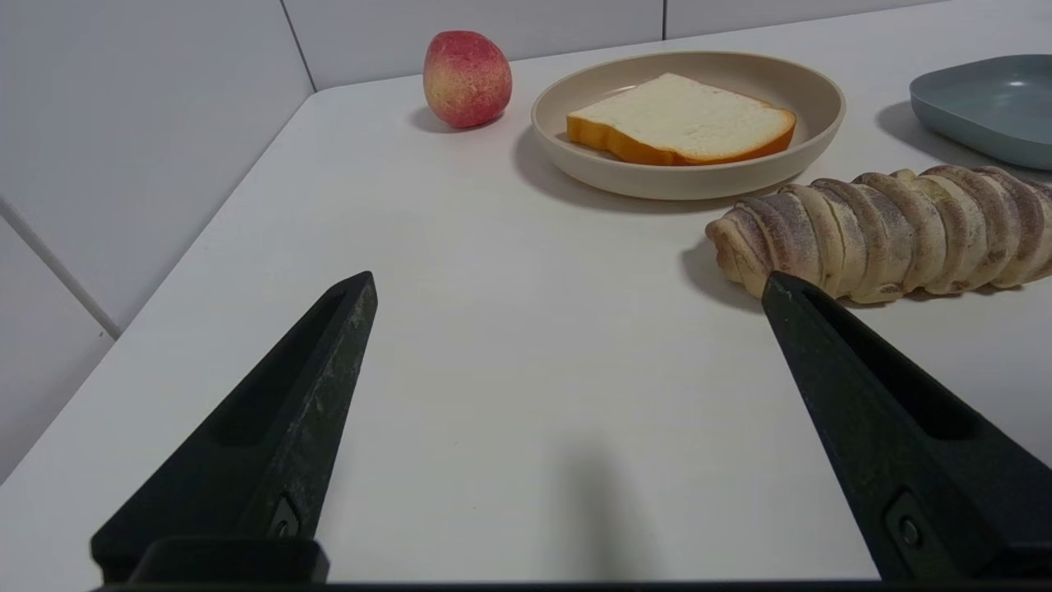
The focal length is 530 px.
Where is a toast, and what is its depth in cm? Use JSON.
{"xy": [681, 121], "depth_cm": 36.2}
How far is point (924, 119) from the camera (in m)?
0.35
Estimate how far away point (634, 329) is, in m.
0.25
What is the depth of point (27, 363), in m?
0.26
